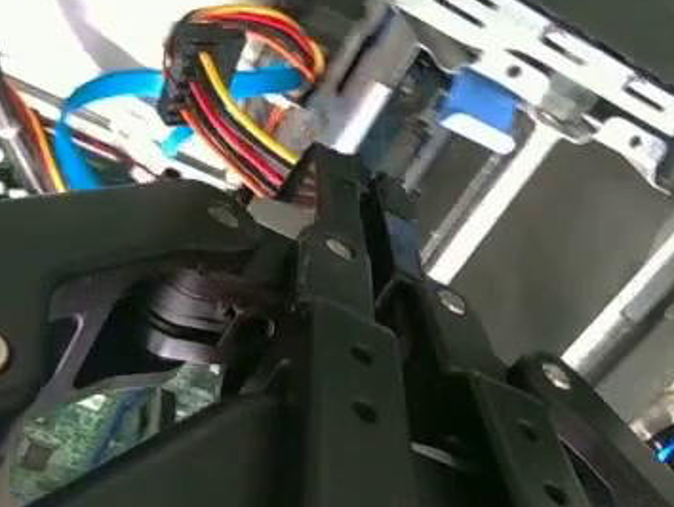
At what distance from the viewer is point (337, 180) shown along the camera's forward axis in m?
0.142

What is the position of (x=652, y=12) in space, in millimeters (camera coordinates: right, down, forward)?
(60, -46, 146)

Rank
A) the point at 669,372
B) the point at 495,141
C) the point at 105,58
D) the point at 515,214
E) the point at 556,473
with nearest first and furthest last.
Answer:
the point at 556,473
the point at 495,141
the point at 669,372
the point at 515,214
the point at 105,58

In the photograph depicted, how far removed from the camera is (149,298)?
0.105 m

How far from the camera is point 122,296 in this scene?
0.334 ft

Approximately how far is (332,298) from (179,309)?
2.2 cm

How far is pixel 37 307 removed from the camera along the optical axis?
7.7 cm

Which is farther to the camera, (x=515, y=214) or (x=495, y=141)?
(x=515, y=214)

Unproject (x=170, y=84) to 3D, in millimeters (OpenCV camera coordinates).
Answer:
(-37, -37, 164)

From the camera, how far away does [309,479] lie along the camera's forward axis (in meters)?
0.070

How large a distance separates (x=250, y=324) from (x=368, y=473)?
0.135 ft

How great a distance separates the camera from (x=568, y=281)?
0.754 ft

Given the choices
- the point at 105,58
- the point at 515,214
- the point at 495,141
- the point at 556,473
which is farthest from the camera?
the point at 105,58

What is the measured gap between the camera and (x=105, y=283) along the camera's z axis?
0.090 metres

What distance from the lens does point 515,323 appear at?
0.249 metres

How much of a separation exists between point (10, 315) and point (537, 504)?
5.9 centimetres

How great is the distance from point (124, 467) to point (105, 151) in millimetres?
222

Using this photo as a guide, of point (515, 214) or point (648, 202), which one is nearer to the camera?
point (648, 202)

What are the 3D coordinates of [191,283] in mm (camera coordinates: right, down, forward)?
(-20, 4, 104)

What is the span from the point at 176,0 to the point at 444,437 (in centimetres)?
24.9

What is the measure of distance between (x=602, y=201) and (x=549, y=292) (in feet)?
0.105

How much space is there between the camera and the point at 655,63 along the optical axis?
152 mm
